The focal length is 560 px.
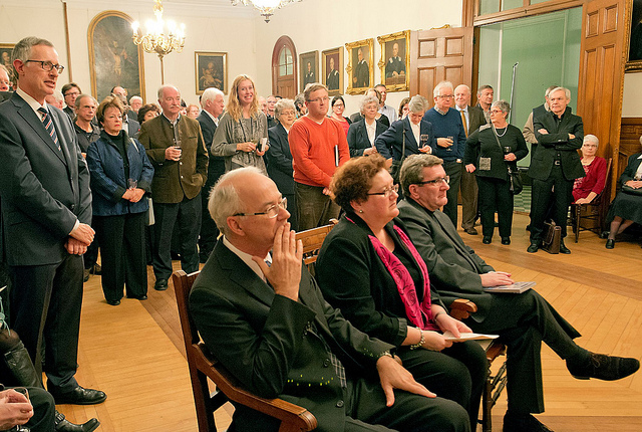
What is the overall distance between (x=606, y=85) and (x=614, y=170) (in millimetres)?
1052

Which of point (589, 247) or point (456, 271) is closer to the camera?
point (456, 271)

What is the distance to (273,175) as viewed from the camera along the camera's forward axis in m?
5.89

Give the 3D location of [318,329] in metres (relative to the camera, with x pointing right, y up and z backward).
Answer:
(-0.01, -0.39, -1.94)

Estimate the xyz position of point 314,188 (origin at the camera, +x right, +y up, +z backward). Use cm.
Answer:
(-6, 24, -488)

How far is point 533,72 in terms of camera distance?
429 inches

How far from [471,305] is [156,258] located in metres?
3.28

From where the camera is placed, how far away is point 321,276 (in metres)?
2.32

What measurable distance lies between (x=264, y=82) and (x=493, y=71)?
21.4 feet

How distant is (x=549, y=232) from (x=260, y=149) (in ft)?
11.2

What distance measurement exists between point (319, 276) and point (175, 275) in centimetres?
68

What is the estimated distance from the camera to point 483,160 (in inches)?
257

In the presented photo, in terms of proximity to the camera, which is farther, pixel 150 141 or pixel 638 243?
pixel 638 243

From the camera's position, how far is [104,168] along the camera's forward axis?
4414mm

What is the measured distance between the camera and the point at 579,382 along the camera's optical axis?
320 centimetres

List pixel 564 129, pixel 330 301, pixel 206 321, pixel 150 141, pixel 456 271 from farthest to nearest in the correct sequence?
pixel 564 129, pixel 150 141, pixel 456 271, pixel 330 301, pixel 206 321

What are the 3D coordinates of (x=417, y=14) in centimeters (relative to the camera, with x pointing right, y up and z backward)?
(168, 350, -968)

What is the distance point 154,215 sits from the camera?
5012mm

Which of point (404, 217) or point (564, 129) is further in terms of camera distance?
point (564, 129)

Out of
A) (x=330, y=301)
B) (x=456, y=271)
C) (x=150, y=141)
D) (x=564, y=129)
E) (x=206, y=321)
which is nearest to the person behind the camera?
(x=206, y=321)

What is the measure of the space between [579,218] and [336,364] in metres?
5.79

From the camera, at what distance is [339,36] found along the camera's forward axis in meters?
11.8

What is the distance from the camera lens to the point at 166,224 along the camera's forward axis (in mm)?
4957
